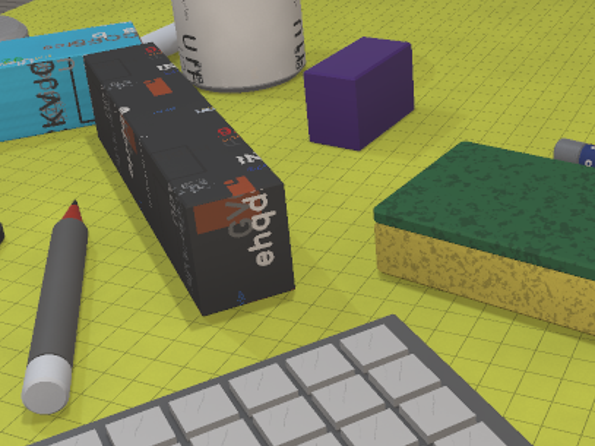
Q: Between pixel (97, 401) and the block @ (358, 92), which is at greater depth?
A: block @ (358, 92)
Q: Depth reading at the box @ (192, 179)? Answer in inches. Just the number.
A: 14.7
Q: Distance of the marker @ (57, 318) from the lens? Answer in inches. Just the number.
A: 14.2
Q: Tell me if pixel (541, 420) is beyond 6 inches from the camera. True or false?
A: True.
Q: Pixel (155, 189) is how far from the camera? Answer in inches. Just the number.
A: 15.9
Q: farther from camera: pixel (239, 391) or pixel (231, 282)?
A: pixel (231, 282)
